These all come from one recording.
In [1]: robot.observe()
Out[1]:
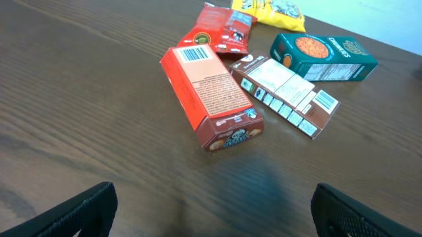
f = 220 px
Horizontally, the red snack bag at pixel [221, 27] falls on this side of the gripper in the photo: right
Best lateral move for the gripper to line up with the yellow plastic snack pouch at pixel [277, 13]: right.
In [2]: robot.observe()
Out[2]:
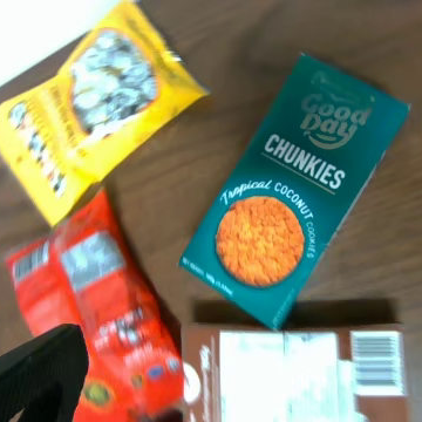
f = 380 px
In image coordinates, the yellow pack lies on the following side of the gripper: left.
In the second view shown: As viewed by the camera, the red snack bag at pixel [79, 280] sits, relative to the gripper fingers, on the left.
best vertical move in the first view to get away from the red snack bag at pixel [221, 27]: down
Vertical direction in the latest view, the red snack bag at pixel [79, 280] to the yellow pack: up.
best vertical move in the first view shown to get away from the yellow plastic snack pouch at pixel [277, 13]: down
